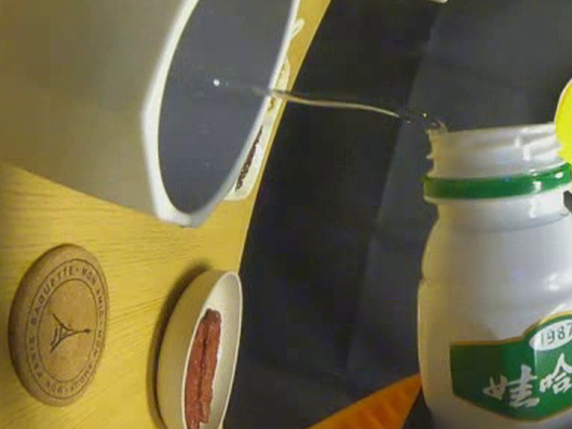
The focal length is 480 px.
> How do the point at x=191, y=397 and the small white bottle at x=519, y=305 compare, which is closer to the camera?
small white bottle at x=519, y=305
> Report the depth value at the point at x=438, y=303. Give it in mm.
107
> What's the camera depth reading for the point at x=569, y=108, in mm?
772
> Compared with the point at x=154, y=317, is the point at x=518, y=191 closer to the camera?
yes
> Let me know the depth of the point at x=362, y=283. Give it in mm.
833
> 390 millimeters — is the point at x=319, y=170 closer than that to the camera?
no
> How far is the point at x=319, y=170 to the small white bottle at x=519, y=305, in mm?
739
